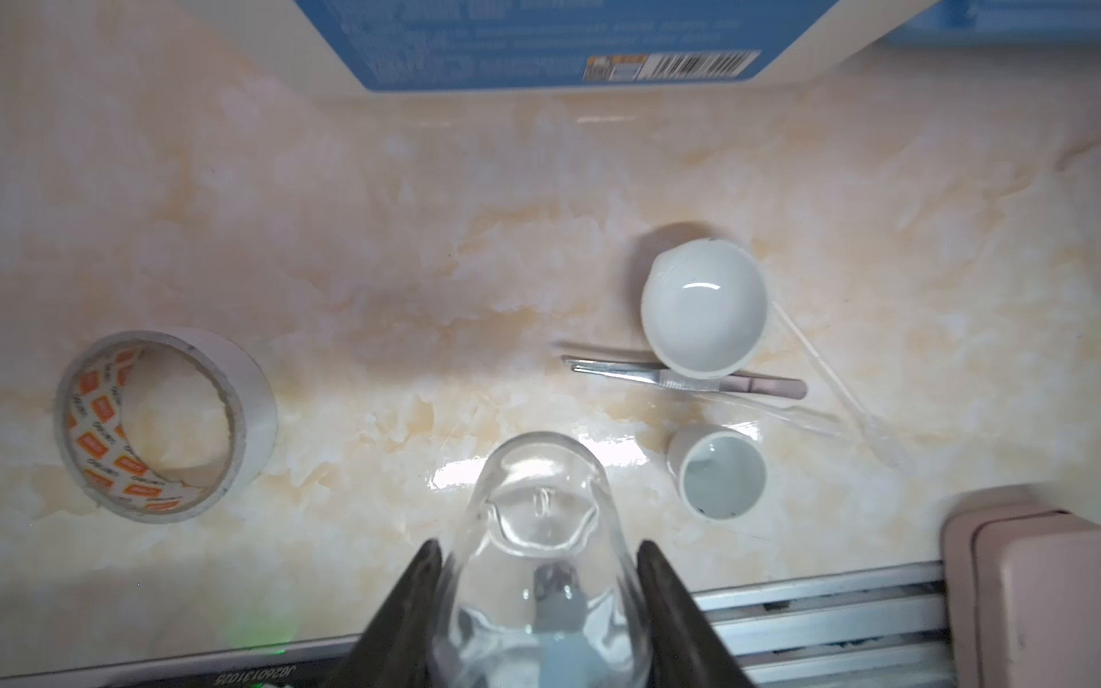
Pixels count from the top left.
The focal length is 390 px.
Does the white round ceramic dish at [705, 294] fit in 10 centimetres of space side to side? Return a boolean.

true

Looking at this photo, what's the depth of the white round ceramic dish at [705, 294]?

It's roughly 20.0 centimetres from the lens.

